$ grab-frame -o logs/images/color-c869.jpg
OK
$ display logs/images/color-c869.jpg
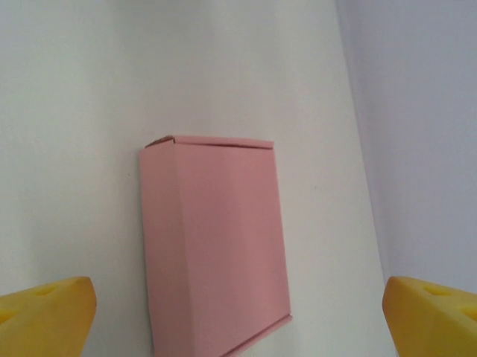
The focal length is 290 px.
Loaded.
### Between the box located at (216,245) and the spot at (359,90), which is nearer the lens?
The box located at (216,245), by the look of it.

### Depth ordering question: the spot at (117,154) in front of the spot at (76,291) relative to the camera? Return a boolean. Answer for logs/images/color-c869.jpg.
false

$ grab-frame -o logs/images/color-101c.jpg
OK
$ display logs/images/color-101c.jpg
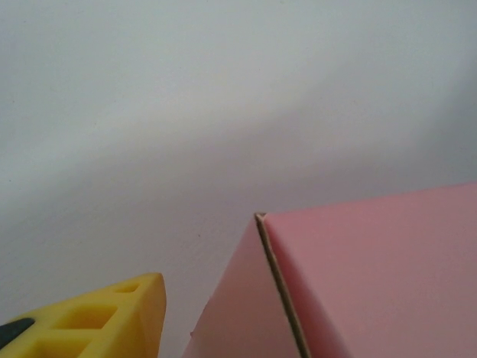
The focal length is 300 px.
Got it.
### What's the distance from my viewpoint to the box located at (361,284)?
Approximately 5.9 cm.

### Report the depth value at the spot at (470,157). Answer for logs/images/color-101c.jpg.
Roughly 26.1 cm from the viewpoint.

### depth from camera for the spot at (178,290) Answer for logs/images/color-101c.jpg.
I'd estimate 13.2 cm.

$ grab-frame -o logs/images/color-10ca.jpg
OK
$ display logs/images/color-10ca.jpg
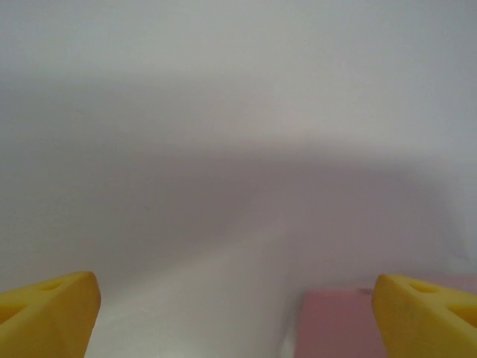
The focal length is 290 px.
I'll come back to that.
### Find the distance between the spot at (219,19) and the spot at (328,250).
I get 16.3 cm.

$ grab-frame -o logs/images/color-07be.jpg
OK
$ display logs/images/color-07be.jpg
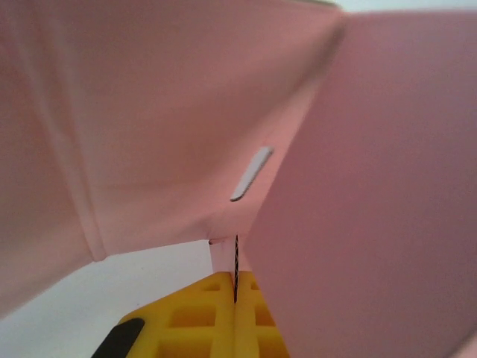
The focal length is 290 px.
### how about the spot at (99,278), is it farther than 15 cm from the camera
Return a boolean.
true

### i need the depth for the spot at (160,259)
Roughly 19.5 cm.

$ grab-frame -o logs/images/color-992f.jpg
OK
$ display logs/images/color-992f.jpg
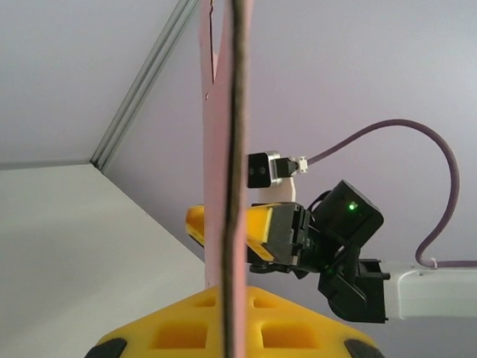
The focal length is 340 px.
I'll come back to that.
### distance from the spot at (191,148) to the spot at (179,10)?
Roughly 32.0 cm.

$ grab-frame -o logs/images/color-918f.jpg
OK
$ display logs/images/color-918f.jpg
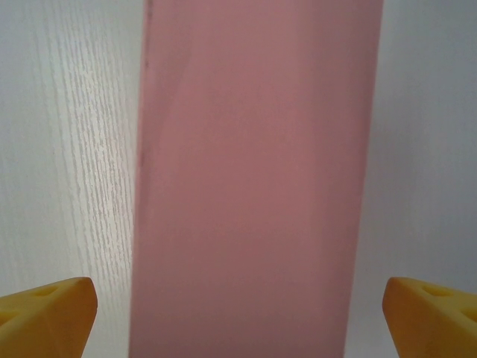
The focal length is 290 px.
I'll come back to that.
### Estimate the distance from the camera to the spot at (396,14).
Maybe 14.4 cm.

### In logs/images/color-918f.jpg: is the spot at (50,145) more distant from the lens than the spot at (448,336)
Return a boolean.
true

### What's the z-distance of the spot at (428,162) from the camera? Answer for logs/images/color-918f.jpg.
Looks like 15.1 cm.

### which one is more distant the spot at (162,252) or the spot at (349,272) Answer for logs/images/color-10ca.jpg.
I think the spot at (349,272).

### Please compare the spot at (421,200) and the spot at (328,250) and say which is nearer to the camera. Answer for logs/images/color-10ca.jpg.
The closer one is the spot at (328,250).

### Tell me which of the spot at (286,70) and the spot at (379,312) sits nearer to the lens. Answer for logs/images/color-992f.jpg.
The spot at (379,312) is closer.

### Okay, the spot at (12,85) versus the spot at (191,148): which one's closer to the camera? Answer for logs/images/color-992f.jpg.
The spot at (12,85) is closer.

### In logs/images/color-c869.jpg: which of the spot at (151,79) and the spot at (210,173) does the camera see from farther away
The spot at (151,79), I'd say.

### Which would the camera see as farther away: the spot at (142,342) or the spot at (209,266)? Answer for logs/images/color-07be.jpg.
I think the spot at (209,266).

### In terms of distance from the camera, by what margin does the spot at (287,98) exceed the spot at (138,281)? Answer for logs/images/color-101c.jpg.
12.4 cm farther.

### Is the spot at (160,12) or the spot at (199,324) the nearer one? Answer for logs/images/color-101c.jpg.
The spot at (199,324) is nearer the lens.

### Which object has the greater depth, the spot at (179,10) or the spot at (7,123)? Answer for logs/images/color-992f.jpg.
The spot at (179,10).

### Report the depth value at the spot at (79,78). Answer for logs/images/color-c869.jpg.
About 18.6 cm from the camera.

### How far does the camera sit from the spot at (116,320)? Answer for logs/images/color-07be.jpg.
It's 17.7 cm away.

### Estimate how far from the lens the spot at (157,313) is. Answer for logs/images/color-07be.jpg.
Roughly 6.6 cm.

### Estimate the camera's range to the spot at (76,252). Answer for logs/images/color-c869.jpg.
17.2 cm or so.

